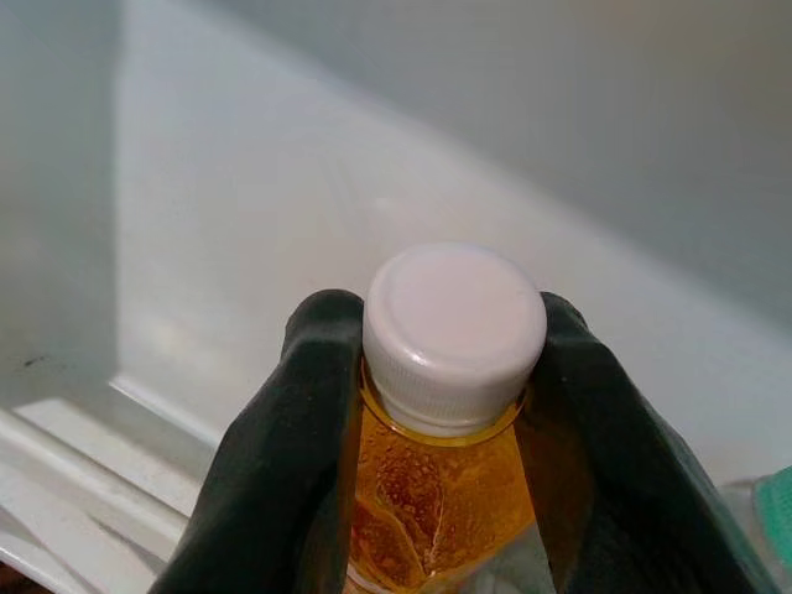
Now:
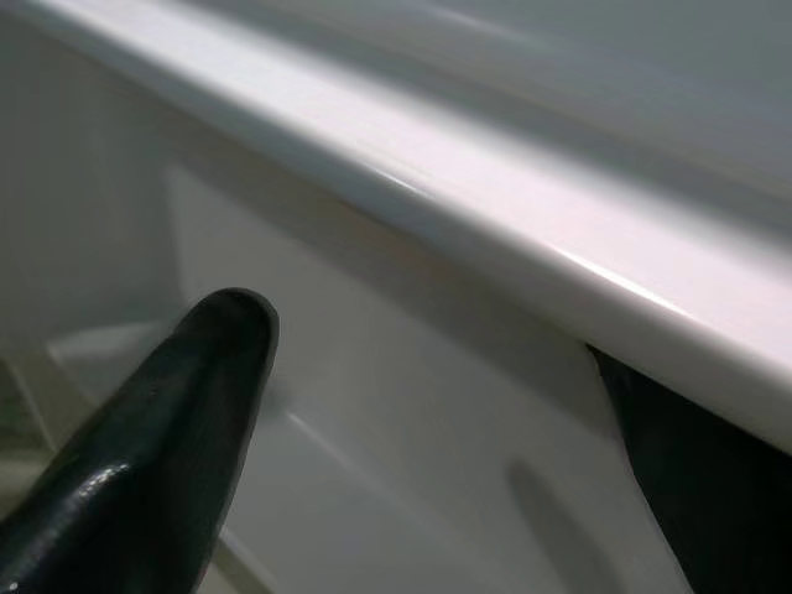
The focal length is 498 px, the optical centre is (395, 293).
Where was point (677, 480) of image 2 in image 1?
on the gripper
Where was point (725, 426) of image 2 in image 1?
on the gripper
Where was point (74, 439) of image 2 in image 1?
on the gripper
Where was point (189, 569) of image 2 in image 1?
on the gripper
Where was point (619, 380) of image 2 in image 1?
on the gripper
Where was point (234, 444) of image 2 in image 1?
on the gripper
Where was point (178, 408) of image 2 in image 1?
on the gripper
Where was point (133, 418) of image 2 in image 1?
on the gripper
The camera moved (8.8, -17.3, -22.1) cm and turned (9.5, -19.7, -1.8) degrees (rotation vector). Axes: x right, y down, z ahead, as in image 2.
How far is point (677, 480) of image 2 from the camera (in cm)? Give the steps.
In image 1: it moves with the camera, so can't triangulate
Depth by eye ≈ 7.1 cm
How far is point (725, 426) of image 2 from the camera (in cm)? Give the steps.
In image 1: it moves with the camera, so can't triangulate
Depth by eye ≈ 6.3 cm
